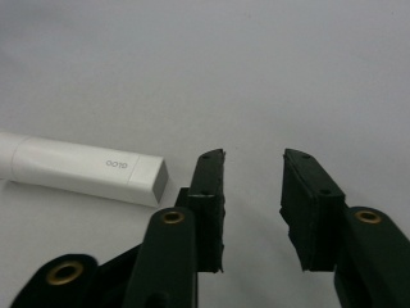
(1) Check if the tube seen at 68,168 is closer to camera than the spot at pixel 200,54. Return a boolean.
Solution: true
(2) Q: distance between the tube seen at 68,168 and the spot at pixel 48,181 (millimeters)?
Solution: around 17 millimeters
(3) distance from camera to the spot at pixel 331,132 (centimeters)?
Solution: around 15.9 centimeters
